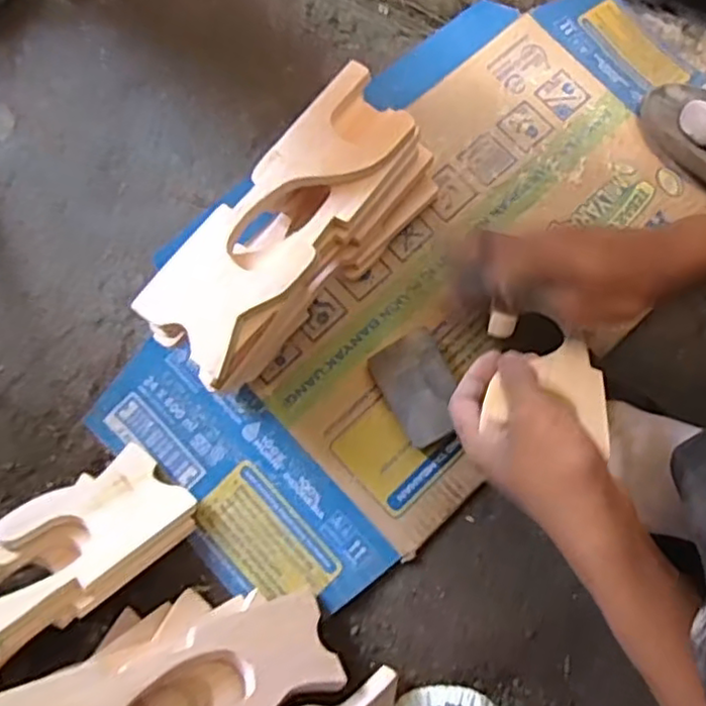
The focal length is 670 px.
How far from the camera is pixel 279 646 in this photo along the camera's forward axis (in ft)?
1.545

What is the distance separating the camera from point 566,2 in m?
0.591

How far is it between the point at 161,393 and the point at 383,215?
22.3 centimetres

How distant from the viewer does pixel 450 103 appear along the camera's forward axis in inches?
22.18

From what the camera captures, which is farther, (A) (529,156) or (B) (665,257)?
(A) (529,156)

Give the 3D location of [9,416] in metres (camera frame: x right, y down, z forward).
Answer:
(-0.260, 0.047, 0.579)

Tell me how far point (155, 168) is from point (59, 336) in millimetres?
155

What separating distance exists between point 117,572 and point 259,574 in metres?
0.094

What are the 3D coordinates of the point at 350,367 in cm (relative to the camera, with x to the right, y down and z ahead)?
(0.2, 1.0, 53.4)

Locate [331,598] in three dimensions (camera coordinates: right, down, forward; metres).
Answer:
(-0.011, 0.179, 0.512)

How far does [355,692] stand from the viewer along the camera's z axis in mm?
482

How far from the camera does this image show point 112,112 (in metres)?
0.596

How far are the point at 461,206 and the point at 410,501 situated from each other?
24.1 centimetres

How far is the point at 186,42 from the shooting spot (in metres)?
0.608

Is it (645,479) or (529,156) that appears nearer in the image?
(645,479)

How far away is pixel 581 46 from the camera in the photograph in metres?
0.577

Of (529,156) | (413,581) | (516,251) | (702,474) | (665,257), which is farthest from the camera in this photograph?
(529,156)

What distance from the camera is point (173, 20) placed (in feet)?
2.020

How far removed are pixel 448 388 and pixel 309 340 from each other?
0.118 meters

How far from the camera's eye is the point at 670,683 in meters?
0.278

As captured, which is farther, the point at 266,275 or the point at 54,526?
the point at 54,526

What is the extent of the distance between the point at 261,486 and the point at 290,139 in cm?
25.8

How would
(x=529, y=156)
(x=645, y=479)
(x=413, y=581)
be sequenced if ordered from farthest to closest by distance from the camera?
(x=529, y=156) → (x=413, y=581) → (x=645, y=479)
